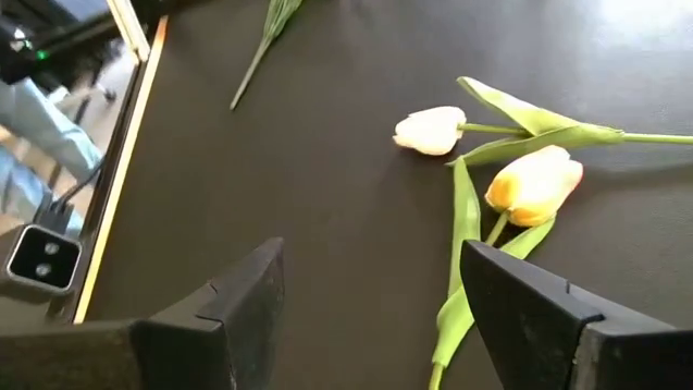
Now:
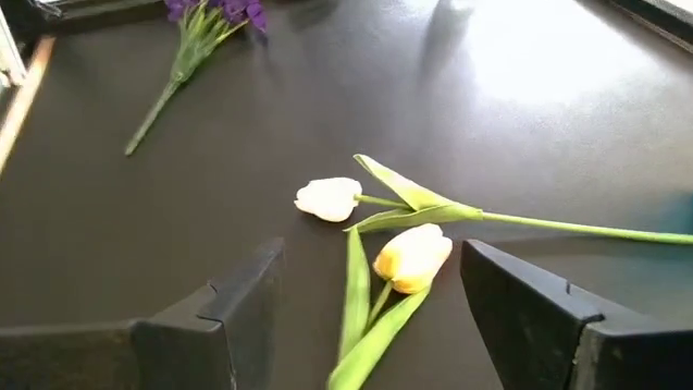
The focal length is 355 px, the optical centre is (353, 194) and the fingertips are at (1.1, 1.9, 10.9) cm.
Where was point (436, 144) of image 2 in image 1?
[556, 62]
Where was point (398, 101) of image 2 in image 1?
[505, 22]
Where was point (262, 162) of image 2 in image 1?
[357, 102]
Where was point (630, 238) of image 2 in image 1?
out of view
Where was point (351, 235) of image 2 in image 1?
[457, 168]
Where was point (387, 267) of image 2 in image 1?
[502, 197]
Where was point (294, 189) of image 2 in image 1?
[392, 123]
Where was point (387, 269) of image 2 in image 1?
[502, 199]
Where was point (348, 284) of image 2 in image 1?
[455, 219]
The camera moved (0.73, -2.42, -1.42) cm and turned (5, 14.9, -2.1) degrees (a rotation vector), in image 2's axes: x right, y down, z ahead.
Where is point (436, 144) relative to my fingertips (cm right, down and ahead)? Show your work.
Match in image 1: (556, 62)
Lens distortion: small
With the camera's turn undone = (556, 62) rotated by (-5, -14.9, 2.1) degrees = (447, 113)
Parallax in y = 113 - 144 = -31 px
Pixels from centre = 113 - 194 = -81 px
Depth = (focal length × move down - pixels from centre × move ahead) / parallax = (355 × (-2.42) - (-81) × (-1.42)) / (-31) = (-859.1 - 115.02) / (-31) = -974.12 / (-31) = 31.4 cm
Right of the camera = (x - centre x) × depth / focal length = (436 - 353) × 31.4 / 355 = 7.3 cm
Down from the camera = (y - centre y) × depth / focal length = (144 - 194) × 31.4 / 355 = -4.4 cm
From the fingertips = (right, down, depth) - fingertips = (7.3, -4.4, 31.4) - (1.1, 1.9, 10.9) = (6.2, -6.3, 20.5) cm
If I closed now, would that point be between the fingertips? no
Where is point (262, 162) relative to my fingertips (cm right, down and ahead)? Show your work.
Match in image 1: (357, 102)
Lens distortion: small
With the camera's turn undone = (357, 102) rotated by (-5, -14.9, 2.1) degrees = (266, 131)
Parallax in y = 131 - 162 = -31 px
Pixels from centre = 131 - 194 = -63 px
Depth = (focal length × move down - pixels from centre × move ahead) / parallax = (355 × (-2.42) - (-63) × (-1.42)) / (-31) = (-859.1 - 89.46) / (-31) = -948.56 / (-31) = 30.6 cm
Right of the camera = (x - centre x) × depth / focal length = (262 - 353) × 30.6 / 355 = -7.8 cm
Down from the camera = (y - centre y) × depth / focal length = (162 - 194) × 30.6 / 355 = -2.8 cm
From the fingertips = (right, down, depth) - fingertips = (-7.8, -2.8, 30.6) - (1.1, 1.9, 10.9) = (-8.9, -4.7, 19.7) cm
If I closed now, would that point be between the fingertips? no
